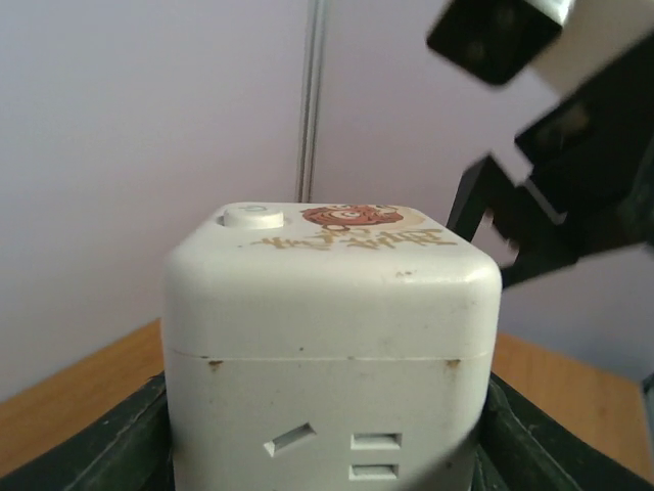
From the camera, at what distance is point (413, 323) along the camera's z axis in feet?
0.21

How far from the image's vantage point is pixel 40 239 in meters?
0.47

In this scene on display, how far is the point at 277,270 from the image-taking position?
2.46 inches

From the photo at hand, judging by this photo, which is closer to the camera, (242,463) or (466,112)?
(242,463)

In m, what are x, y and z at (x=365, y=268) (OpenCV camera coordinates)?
(0.007, 0.004, 0.064)

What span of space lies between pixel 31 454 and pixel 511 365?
0.65m

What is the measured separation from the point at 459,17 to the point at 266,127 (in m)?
0.64

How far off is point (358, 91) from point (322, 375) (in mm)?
795

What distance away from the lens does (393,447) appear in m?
0.07

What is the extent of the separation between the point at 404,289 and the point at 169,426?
0.181 ft

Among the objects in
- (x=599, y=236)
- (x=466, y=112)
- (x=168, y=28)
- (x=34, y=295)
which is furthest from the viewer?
(x=466, y=112)

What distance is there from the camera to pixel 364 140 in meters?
0.82

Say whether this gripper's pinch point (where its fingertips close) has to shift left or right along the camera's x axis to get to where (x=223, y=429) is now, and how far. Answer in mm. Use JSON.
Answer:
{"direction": "left", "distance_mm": 18}

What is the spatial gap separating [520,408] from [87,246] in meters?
0.58

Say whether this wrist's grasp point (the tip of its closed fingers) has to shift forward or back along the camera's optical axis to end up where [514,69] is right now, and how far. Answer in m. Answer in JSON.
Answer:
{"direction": "forward", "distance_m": 0.064}

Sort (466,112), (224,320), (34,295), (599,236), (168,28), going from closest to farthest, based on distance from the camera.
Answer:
(224,320), (599,236), (34,295), (168,28), (466,112)

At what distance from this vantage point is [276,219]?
7.9 cm

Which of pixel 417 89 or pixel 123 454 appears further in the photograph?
pixel 417 89

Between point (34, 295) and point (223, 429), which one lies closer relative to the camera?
point (223, 429)

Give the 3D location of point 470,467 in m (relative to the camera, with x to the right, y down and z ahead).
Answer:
(0.028, 0.044, 0.077)

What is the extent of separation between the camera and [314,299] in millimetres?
62

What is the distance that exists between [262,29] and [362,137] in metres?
0.27

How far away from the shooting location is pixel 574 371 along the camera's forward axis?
633 millimetres

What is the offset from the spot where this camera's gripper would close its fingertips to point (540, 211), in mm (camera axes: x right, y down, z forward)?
(100, -48, 89)

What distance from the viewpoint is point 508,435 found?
0.07 m

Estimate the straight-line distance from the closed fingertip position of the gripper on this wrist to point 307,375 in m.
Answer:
0.03

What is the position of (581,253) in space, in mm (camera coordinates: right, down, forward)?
(118, 5, 182)
